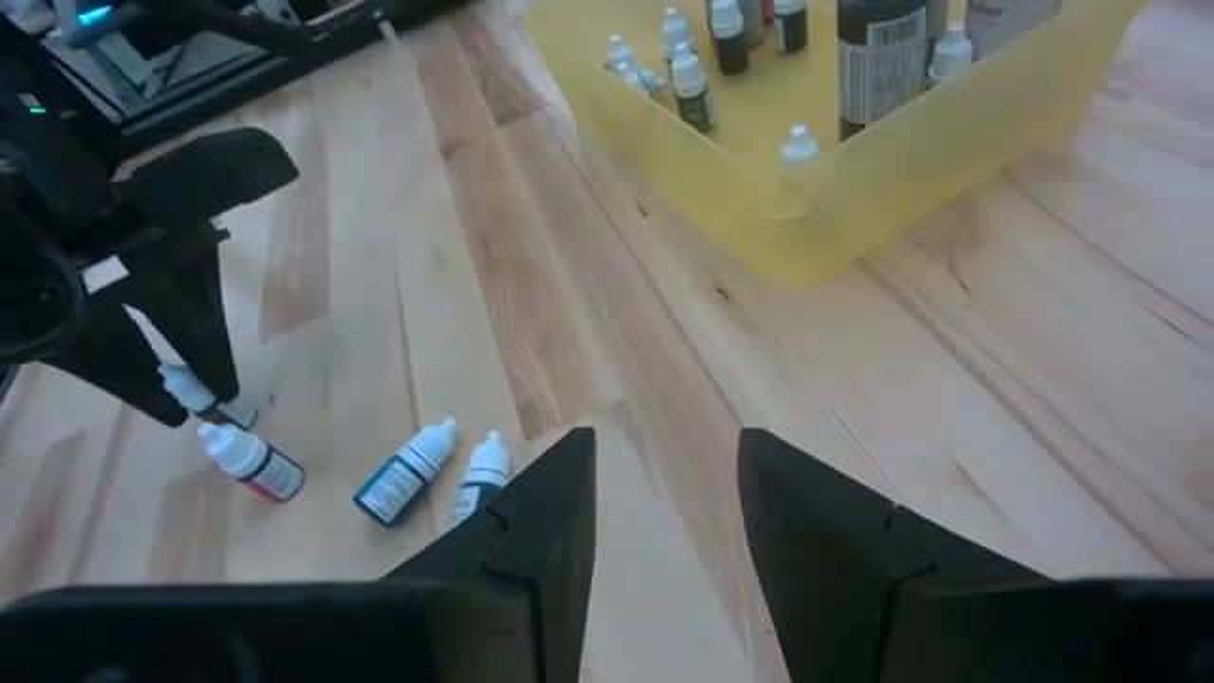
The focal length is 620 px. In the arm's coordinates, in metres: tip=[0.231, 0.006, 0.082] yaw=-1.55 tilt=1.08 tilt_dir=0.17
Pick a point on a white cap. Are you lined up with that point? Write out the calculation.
White cap: at (238, 448)
Where the gripper would land if lowered vertically: (735, 620)
Gap right in the image ~ -0.187 m
Gap up in the image ~ 0.071 m
Image right, in the arm's axes = (cos(yaw), sin(yaw)) = (cos(-1.55), sin(-1.55)) = (0.021, -1.000)
Image up, in the arm's axes = (-sin(yaw), cos(yaw)) = (1.000, 0.021)
Move = gap right * image right + gap up * image up = -0.187 * (0.021, -1.000) + 0.071 * (1.000, 0.021) = (0.067, 0.188) m
New position = tip + move = (0.231, 0.006) + (0.067, 0.188) = (0.298, 0.194) m
Distance to move = sqrt(0.067**2 + 0.188**2) = 0.200 m
Lined up (within 0.02 m)? 0.200 >= 0.02, so no
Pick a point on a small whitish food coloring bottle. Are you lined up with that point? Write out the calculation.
Small whitish food coloring bottle: at (486, 475)
Where the gripper would land if lowered vertically: (735, 620)
Gap right in the image ~ -0.083 m
Gap up in the image ~ 0.054 m
Image right, in the arm's axes = (cos(yaw), sin(yaw)) = (cos(-1.55), sin(-1.55)) = (0.021, -1.000)
Image up, in the arm's axes = (-sin(yaw), cos(yaw)) = (1.000, 0.021)
Move = gap right * image right + gap up * image up = -0.083 * (0.021, -1.000) + 0.054 * (1.000, 0.021) = (0.052, 0.084) m
New position = tip + move = (0.231, 0.006) + (0.052, 0.084) = (0.283, 0.090) m
Distance to move = sqrt(0.052**2 + 0.084**2) = 0.099 m
Lined up (within 0.02 m)? 0.099 >= 0.02, so no
